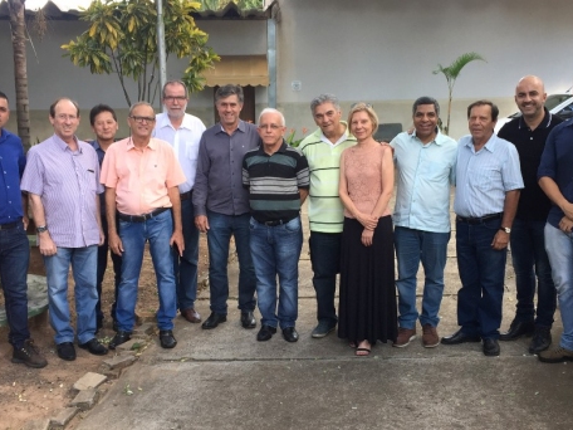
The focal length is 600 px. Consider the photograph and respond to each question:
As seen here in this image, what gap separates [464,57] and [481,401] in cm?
1034

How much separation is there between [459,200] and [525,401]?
4.53 feet

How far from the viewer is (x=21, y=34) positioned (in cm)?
860

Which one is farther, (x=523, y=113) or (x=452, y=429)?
(x=523, y=113)

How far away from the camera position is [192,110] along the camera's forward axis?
14.4 m

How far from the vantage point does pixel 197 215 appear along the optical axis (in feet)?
15.1

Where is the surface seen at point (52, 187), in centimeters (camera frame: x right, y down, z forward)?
(-157, -18, 401)

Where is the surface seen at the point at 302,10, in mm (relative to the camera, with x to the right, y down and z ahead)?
(361, -4677, 13677)

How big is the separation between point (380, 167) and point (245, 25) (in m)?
10.9

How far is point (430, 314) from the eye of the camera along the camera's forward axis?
434 centimetres

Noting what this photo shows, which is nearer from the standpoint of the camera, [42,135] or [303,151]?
[303,151]

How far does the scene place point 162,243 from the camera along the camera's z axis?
4.39 meters

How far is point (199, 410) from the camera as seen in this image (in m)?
3.50

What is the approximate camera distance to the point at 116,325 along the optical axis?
4.49m

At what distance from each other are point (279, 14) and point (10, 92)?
676cm

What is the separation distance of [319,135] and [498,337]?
194cm

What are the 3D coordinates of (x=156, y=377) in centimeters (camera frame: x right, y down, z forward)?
(-86, 107, 395)

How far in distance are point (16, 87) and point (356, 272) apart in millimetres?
6801

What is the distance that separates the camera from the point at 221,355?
428 cm

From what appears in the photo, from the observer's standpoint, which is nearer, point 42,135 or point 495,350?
point 495,350

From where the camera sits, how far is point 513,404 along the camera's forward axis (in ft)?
11.3

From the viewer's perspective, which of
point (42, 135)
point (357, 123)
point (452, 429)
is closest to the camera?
point (452, 429)

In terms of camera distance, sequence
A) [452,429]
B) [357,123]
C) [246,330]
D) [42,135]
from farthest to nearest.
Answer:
[42,135] > [246,330] > [357,123] > [452,429]
